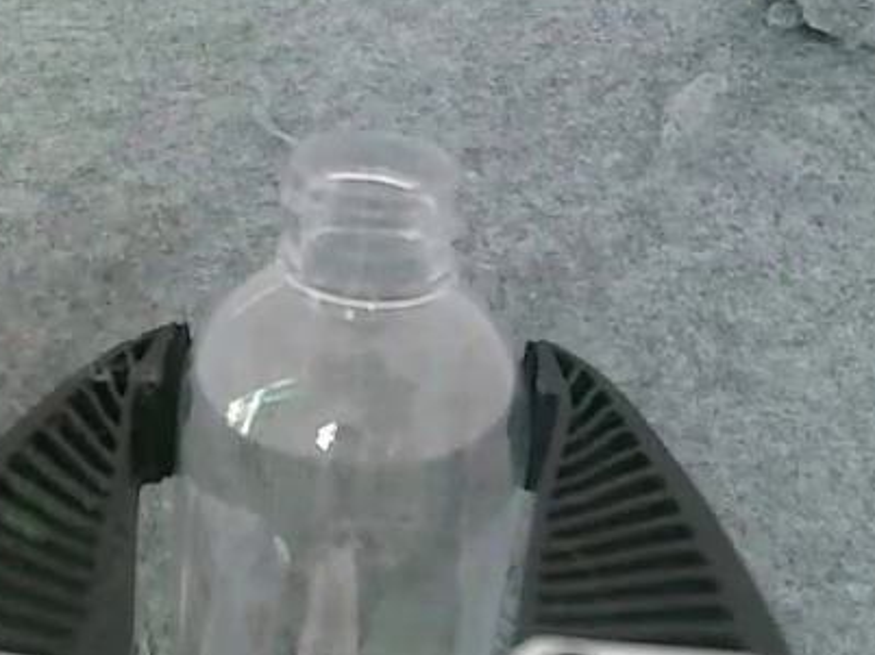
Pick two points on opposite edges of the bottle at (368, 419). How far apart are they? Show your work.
Real span ≈ 4.3 cm
Edges: (182, 417), (524, 421)
Span in the image = √((524 − 182)² + (421 − 417)²) = 342 px
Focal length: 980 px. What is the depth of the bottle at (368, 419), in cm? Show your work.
Depth = focal length × real span / span in the image = 980 × 4.3 / 342 = 12.3 cm
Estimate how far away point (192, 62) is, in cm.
41.0
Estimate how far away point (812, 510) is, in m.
0.29
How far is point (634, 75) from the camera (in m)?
0.41
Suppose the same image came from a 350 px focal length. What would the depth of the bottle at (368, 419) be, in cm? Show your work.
Depth = focal length × real span / span in the image = 350 × 4.3 / 342 = 4.4 cm
